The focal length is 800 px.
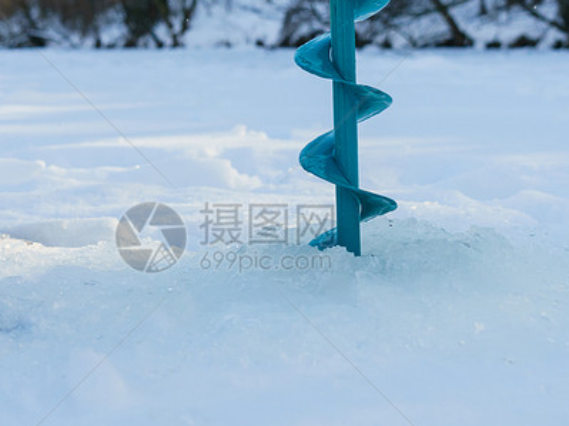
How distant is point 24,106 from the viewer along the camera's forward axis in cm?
457

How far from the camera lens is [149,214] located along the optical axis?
1.68 metres

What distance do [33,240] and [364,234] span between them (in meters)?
0.75

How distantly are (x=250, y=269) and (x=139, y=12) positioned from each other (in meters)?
14.2

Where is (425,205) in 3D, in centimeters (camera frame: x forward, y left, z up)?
(169, -29, 1)

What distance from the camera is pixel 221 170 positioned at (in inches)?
87.5

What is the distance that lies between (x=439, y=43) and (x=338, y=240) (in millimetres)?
9073

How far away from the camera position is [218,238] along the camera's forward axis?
54.2 inches

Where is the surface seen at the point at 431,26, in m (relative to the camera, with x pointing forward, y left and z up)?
(10.16, -1.80, 2.31)

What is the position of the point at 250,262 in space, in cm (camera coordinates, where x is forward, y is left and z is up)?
(114, 5, -7)

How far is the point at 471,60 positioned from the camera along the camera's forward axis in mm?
7163

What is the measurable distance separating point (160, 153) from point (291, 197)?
2.93ft

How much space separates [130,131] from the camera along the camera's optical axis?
3362 millimetres

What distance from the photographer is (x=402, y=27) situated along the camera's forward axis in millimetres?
10177

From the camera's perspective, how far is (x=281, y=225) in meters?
1.36

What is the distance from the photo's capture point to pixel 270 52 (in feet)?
32.9
